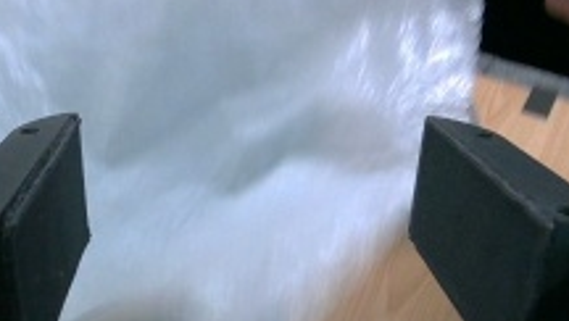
Quick sanity check: the surface at (6,285) more than 40 mm out from the camera?
Yes.
whats closer to the camera the surface at (25,188) or the surface at (536,138)
The surface at (25,188) is the nearer one.
Roughly how far is the surface at (522,243) from the surface at (6,285) in the actual scene?
About 72 mm, straight-line.
Tell me if the surface at (514,138) is farther away than the surface at (6,314).
Yes.
